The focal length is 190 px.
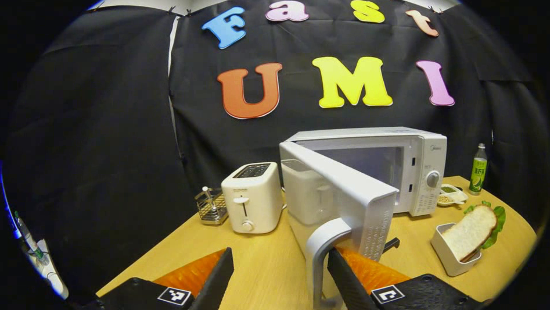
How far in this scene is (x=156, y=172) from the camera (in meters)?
0.700

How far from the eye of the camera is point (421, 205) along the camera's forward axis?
1.131 feet

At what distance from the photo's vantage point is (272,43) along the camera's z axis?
0.738 meters

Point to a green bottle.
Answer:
(478, 169)

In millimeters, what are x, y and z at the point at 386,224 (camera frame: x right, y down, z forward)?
(84, 58, 112)

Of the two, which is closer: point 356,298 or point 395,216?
point 356,298

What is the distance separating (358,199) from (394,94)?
0.836 m

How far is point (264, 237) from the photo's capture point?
1.338ft

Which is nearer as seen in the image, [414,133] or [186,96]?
[414,133]

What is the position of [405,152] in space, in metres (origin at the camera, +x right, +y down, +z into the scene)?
(0.304, -0.015, 0.357)

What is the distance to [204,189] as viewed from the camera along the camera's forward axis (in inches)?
19.67

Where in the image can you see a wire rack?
(211, 206)

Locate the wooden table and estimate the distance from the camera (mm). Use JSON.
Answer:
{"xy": [263, 309], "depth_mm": 193}

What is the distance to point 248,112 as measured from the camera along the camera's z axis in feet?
2.588

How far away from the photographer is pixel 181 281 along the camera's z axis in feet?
0.247

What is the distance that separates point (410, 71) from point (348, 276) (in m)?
0.997

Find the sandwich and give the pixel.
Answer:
(475, 230)

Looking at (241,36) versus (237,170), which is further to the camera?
(241,36)

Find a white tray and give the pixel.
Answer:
(448, 256)

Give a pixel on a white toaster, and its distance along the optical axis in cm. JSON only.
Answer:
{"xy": [252, 197], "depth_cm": 39.6}

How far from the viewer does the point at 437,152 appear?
0.999 feet

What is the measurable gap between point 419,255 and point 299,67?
859mm

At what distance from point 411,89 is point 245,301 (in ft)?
3.380
